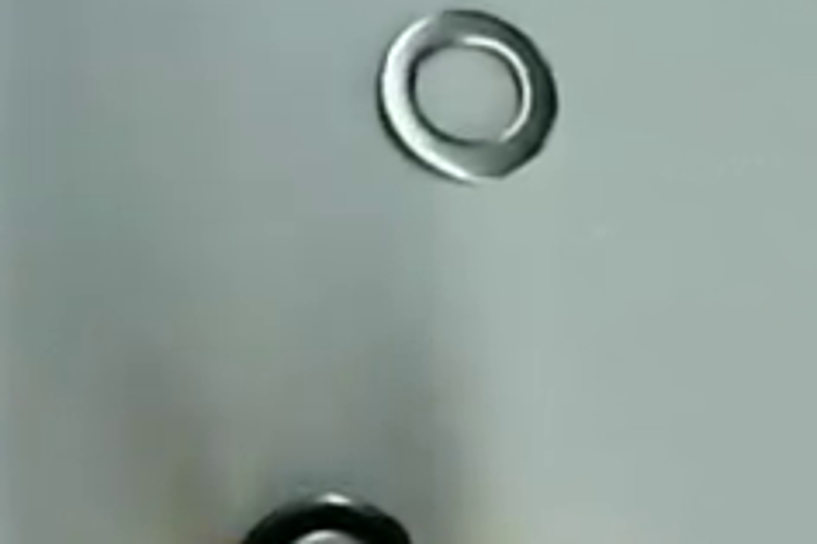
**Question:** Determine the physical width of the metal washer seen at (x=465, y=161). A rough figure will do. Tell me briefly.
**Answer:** roughly 0.03 metres

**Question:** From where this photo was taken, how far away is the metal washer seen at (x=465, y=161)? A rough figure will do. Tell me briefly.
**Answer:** Depth: 0.13 metres.

